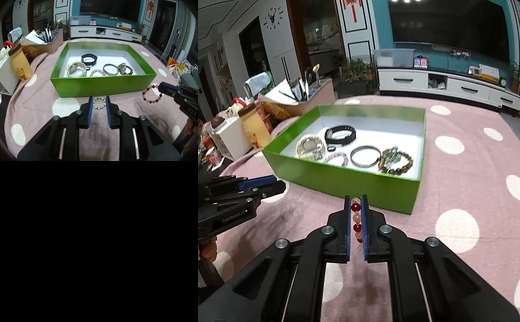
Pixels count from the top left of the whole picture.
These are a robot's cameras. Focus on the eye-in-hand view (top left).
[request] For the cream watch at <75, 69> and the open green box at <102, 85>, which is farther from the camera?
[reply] The cream watch.
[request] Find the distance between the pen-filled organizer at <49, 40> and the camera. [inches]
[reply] 11.9in.
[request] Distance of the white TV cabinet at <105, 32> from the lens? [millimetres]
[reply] 1611mm.
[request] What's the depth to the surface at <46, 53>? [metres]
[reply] 0.297m.
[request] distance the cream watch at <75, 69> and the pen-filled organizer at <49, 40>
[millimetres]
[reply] 254mm.
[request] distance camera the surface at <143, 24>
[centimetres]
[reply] 171.4cm.
